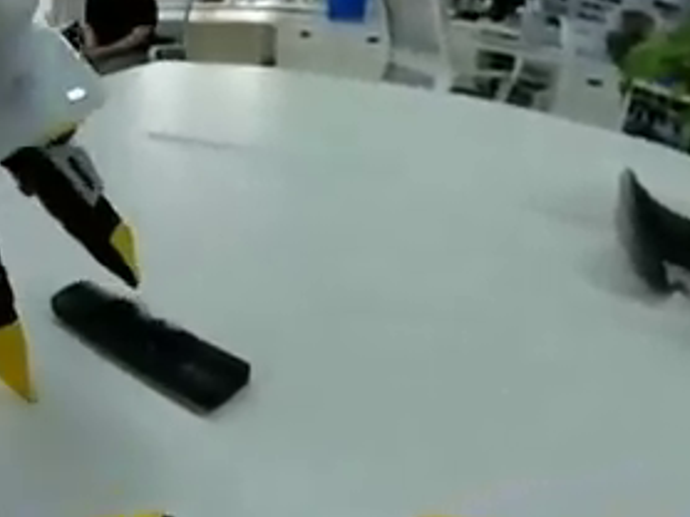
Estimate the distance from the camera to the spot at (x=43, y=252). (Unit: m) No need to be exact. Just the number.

0.39

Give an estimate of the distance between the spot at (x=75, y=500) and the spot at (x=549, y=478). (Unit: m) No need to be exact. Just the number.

0.23

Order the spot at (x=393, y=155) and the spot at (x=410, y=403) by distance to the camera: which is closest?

spot at (x=410, y=403)

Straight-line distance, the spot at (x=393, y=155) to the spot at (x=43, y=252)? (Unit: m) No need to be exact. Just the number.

0.43

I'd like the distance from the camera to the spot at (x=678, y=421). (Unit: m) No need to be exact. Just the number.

0.27

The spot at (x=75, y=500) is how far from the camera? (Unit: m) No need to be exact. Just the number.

0.20

